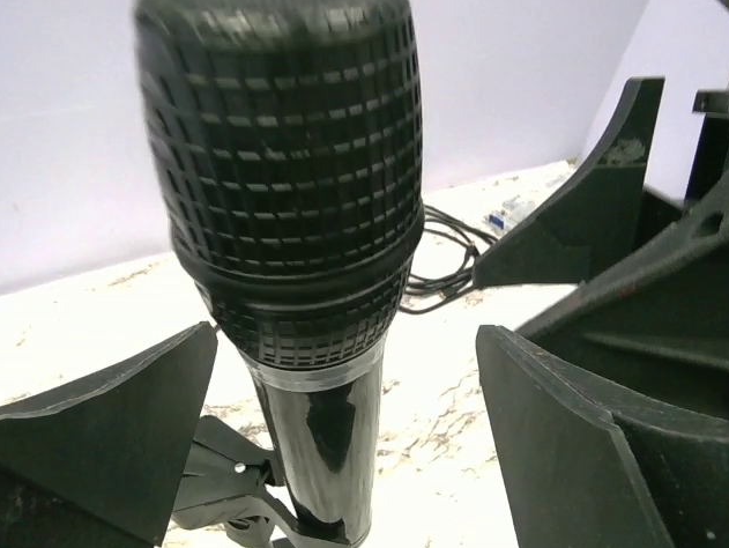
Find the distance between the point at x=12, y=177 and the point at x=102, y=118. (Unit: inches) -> 5.2
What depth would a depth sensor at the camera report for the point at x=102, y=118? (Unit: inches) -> 21.2
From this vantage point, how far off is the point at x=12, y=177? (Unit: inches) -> 21.4
